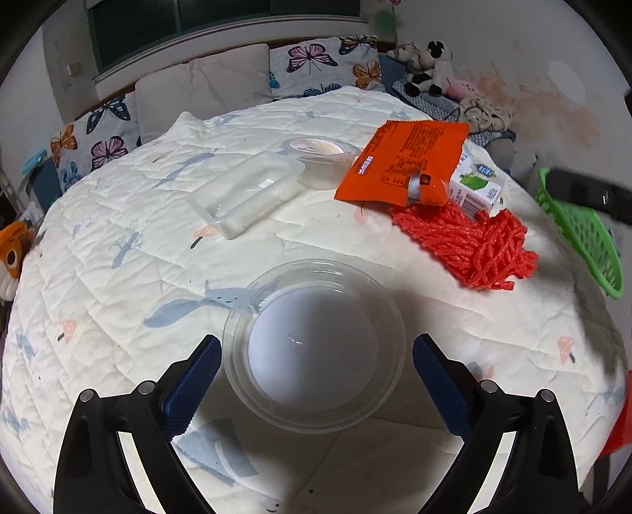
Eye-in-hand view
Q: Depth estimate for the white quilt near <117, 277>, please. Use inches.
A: about 6.5 inches
